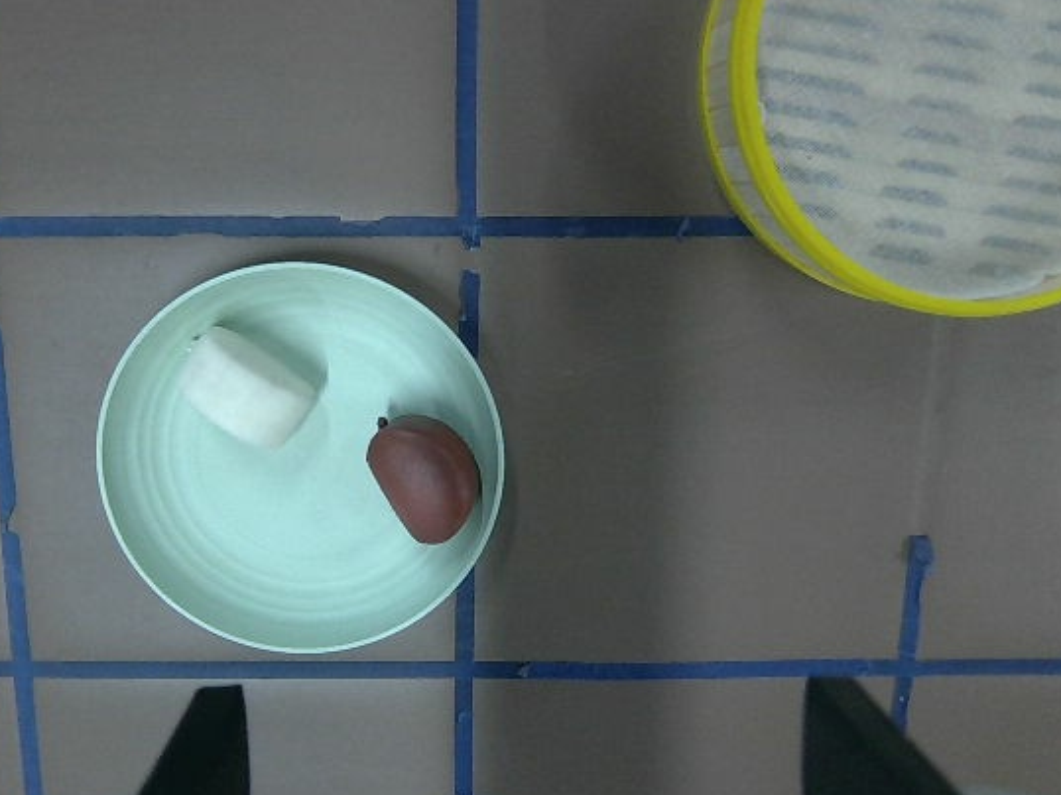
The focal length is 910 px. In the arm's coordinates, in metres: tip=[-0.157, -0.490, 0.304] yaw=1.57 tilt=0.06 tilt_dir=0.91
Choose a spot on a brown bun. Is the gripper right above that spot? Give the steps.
Brown bun: pixel (426, 477)
Going straight down, the gripper lands at: (447, 403)
Offset right in the image: about -0.012 m
Offset up in the image: about -0.029 m
Image right, in the arm's axes = (cos(yaw), sin(yaw)) = (cos(1.57), sin(1.57)) = (0.001, 1.000)
Image up, in the arm's axes = (-sin(yaw), cos(yaw)) = (-1.000, 0.001)
Move = offset right * image right + offset up * image up = -0.012 * (0.001, 1.000) + (-0.029) * (-1.000, 0.001) = (0.029, -0.012) m
Target = tip + move = (-0.157, -0.490) + (0.029, -0.012) = (-0.128, -0.502) m
Length of the move = sqrt(0.029^2 + (-0.012)^2) = 0.031 m
Lined up (within 0.02 m)? 0.031 >= 0.02, so no
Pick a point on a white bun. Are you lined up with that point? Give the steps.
White bun: pixel (256, 388)
Going straight down, the gripper lands at: (447, 403)
Offset right in the image: about -0.091 m
Offset up in the image: about 0.015 m
Image right, in the arm's axes = (cos(yaw), sin(yaw)) = (cos(1.57), sin(1.57)) = (0.001, 1.000)
Image up, in the arm's axes = (-sin(yaw), cos(yaw)) = (-1.000, 0.001)
Move = offset right * image right + offset up * image up = -0.091 * (0.001, 1.000) + 0.015 * (-1.000, 0.001) = (-0.015, -0.091) m
Target = tip + move = (-0.157, -0.490) + (-0.015, -0.091) = (-0.172, -0.581) m
Length of the move = sqrt((-0.015)^2 + (-0.091)^2) = 0.092 m
Lined up (within 0.02 m)? 0.092 >= 0.02, so no
